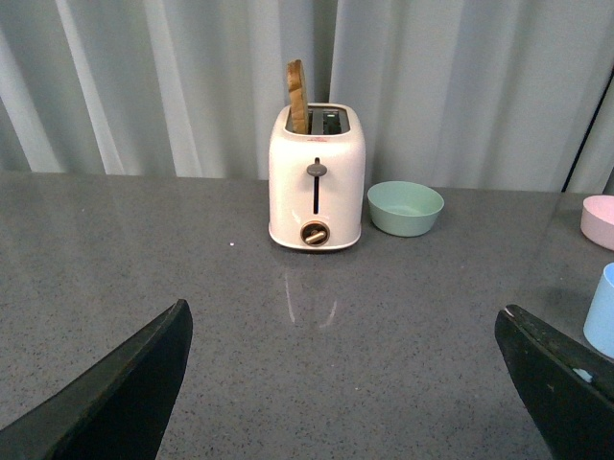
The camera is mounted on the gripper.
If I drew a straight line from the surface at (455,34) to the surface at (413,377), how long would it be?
20.7 inches

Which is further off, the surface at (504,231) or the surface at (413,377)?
The surface at (504,231)

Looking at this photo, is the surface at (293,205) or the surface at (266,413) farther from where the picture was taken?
The surface at (293,205)

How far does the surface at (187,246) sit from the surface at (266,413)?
11.9 inches

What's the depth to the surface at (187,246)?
22.3 inches

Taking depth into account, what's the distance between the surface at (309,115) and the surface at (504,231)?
14.5 inches

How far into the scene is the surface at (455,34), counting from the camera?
23.6 inches

